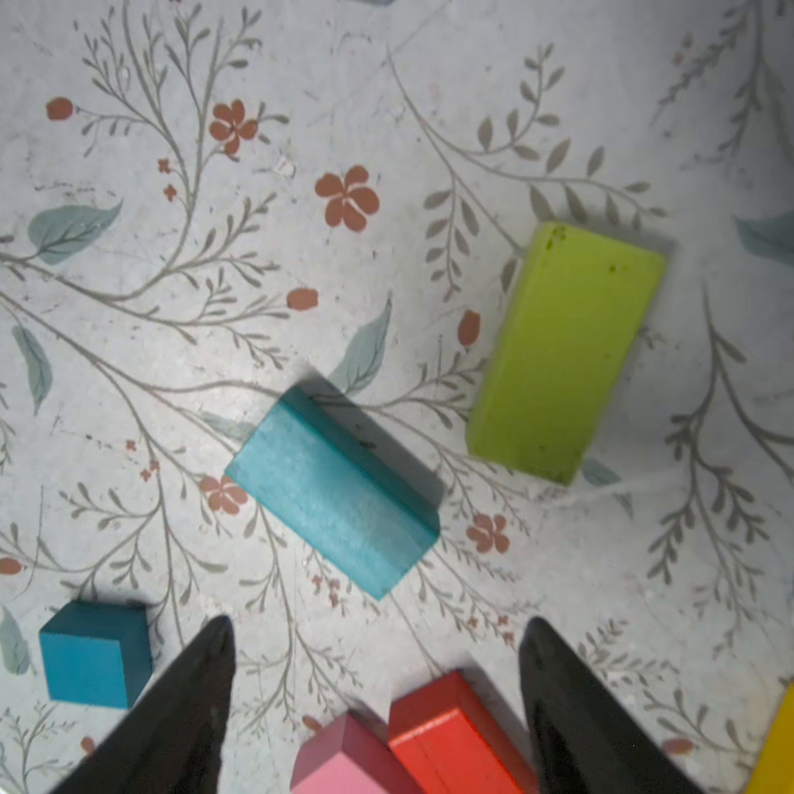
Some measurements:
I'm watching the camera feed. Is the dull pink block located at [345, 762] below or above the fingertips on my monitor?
below

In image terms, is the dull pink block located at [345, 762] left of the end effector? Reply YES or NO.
YES

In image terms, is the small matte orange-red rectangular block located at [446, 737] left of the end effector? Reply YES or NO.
NO

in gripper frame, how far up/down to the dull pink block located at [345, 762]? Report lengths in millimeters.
down 87 mm

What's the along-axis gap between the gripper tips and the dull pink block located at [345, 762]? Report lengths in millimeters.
21 mm

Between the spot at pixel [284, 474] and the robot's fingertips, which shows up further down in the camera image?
the robot's fingertips

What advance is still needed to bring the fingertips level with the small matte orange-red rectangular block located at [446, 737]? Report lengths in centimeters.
2.1 cm

